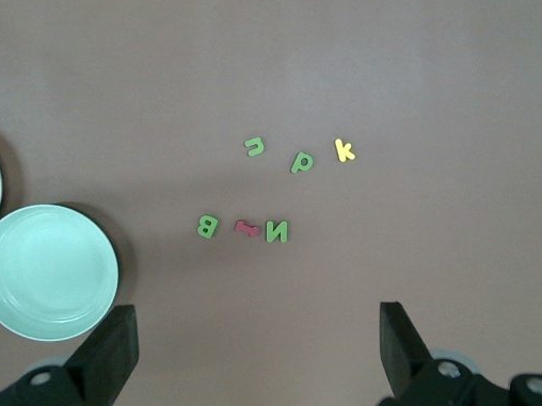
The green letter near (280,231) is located 0.443 meters from the end effector's fingertips.
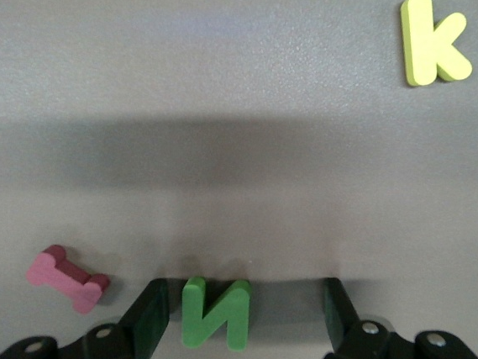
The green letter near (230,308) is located 0.025 meters from the end effector's fingertips.
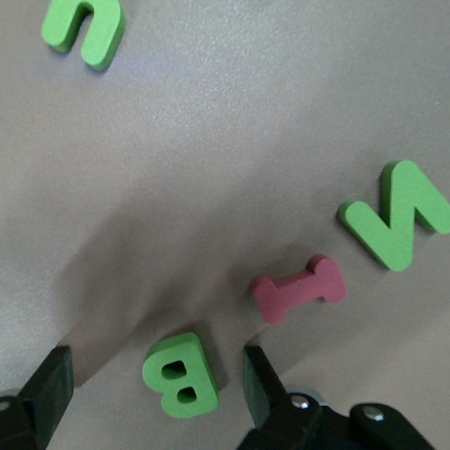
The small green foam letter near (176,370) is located 0.020 meters from the end effector's fingertips.
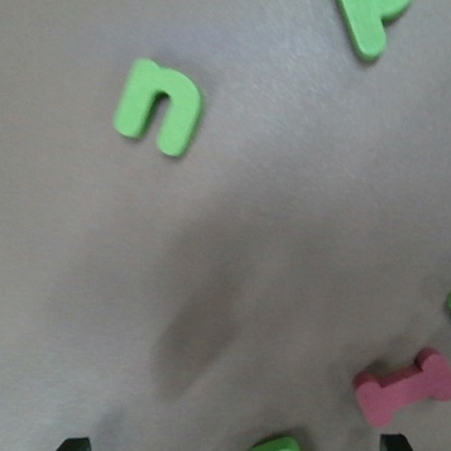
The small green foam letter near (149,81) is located 0.120 meters from the end effector's fingertips.
